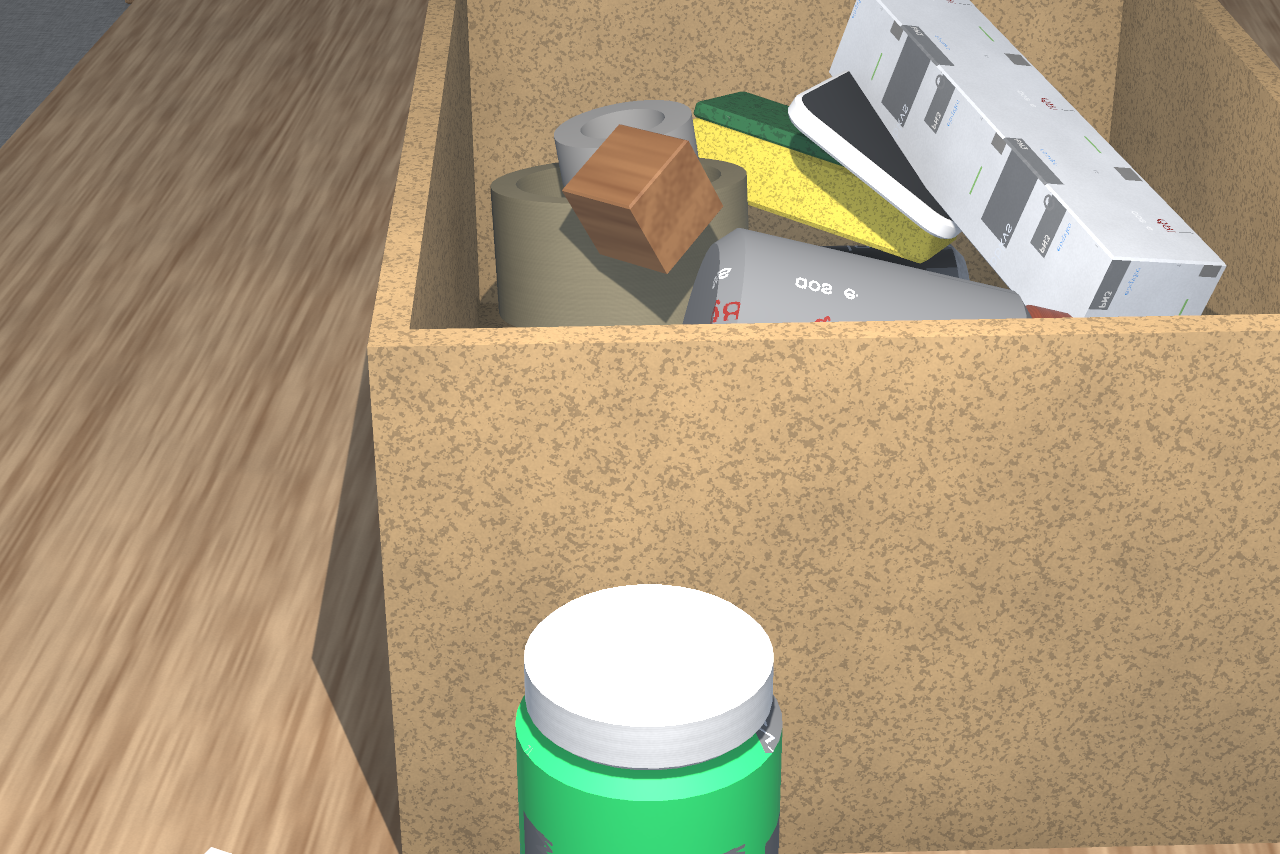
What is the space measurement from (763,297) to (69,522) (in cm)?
33.0

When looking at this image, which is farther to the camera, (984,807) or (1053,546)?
(984,807)

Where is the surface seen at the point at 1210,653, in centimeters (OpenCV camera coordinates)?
(16.2, 6.4, 62.4)

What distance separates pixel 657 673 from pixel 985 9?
0.526 meters

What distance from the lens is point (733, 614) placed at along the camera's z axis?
1.668 feet

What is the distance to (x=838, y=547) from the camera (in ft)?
1.981

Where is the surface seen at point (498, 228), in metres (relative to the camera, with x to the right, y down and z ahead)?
(-0.051, -0.072, 0.799)

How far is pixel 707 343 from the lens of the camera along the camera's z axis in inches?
22.58

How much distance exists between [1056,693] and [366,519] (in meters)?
0.302

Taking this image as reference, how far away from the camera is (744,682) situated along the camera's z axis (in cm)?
48.4

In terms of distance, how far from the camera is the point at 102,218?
109.2 cm

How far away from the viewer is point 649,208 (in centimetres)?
72.1

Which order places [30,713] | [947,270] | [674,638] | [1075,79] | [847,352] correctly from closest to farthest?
[674,638] → [847,352] → [30,713] → [947,270] → [1075,79]

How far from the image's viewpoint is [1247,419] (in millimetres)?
589

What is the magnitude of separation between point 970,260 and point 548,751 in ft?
1.801

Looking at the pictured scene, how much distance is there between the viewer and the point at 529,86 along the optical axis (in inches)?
37.25

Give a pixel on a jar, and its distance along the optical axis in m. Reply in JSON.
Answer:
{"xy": [649, 728], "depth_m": 0.473}

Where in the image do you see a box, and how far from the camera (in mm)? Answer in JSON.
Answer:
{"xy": [1022, 166], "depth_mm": 740}

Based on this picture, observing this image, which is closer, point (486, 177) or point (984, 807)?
point (984, 807)
